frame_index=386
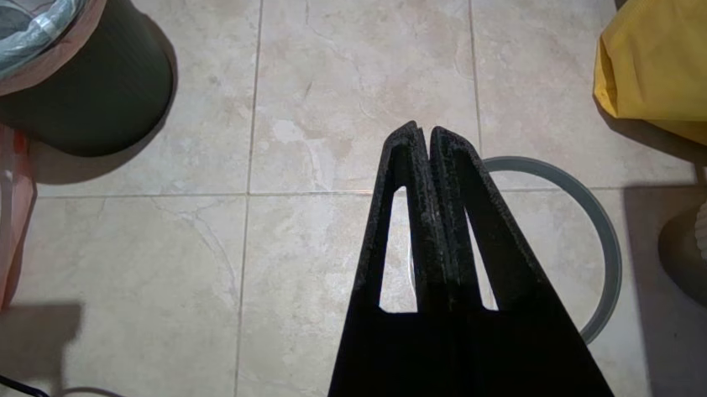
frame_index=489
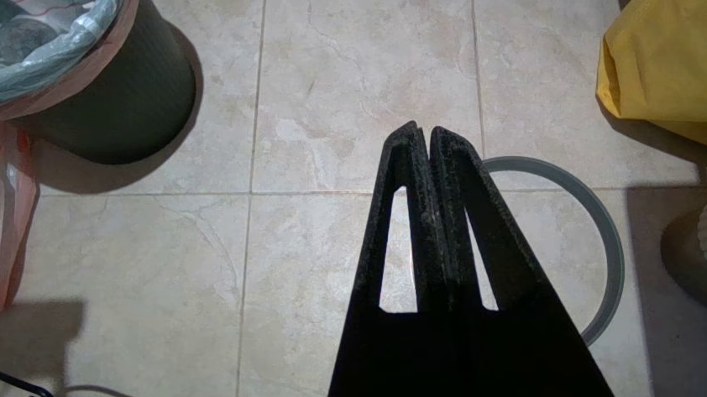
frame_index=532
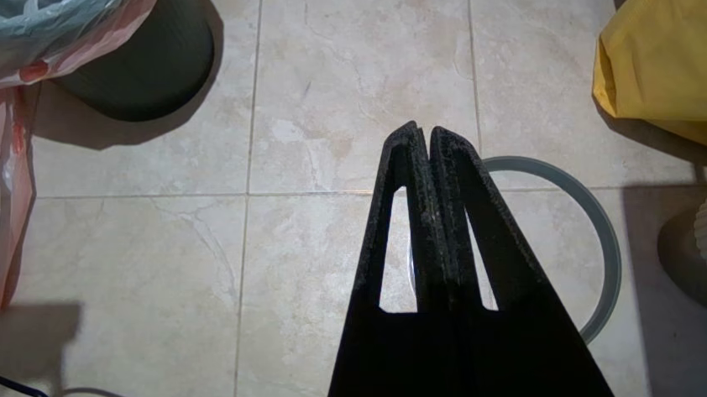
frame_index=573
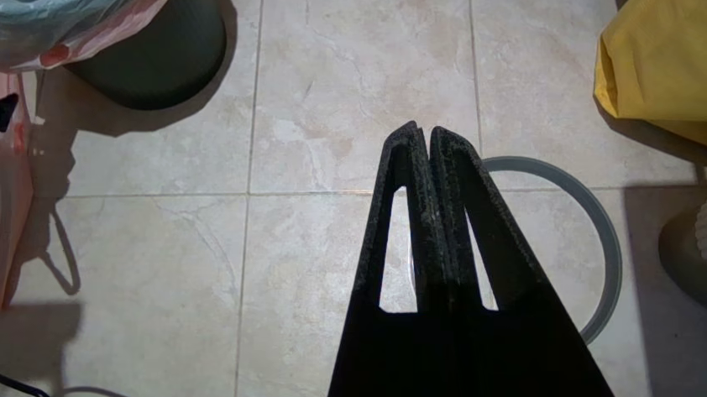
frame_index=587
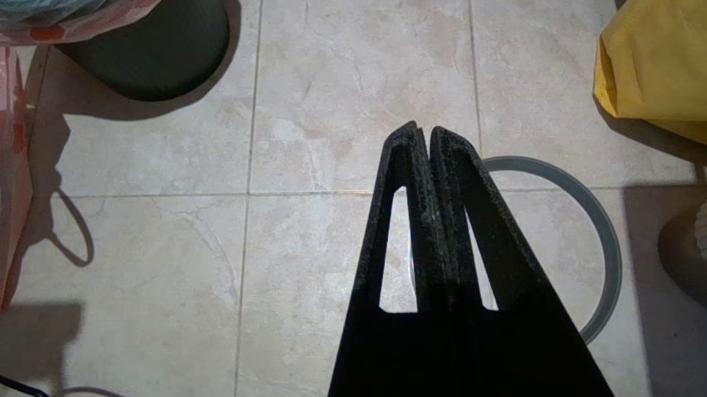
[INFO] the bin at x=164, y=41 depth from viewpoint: 62.8 centimeters.
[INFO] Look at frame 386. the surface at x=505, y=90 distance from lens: 71.9 centimeters.
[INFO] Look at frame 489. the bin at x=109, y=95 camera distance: 57.0 centimeters.
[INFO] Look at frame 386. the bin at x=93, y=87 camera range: 57.6 centimeters.
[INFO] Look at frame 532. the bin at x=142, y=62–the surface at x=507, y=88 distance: 46.2 centimeters.
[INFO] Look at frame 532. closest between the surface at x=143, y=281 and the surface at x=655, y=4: The surface at x=655, y=4.
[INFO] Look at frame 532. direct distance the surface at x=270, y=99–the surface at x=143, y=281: 28.5 centimeters.
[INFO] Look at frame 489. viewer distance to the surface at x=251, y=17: 77.1 centimeters.
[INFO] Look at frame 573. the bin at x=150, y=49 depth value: 62.2 centimeters.
